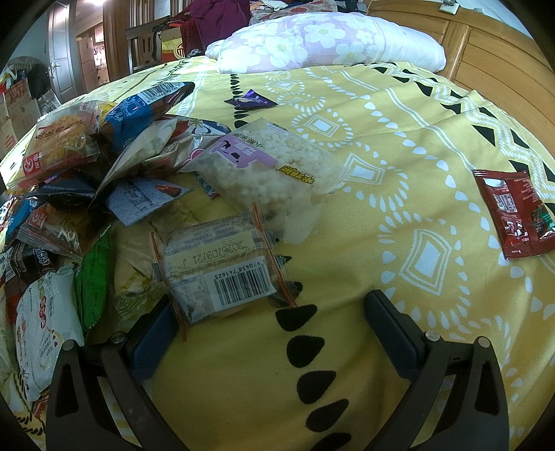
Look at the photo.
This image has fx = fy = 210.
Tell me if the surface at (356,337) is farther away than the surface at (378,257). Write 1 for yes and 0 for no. 0
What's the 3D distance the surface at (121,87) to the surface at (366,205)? Straight line: 88 cm.
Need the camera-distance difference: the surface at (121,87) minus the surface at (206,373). It's 41 cm farther away.
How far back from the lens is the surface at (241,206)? 13 cm.
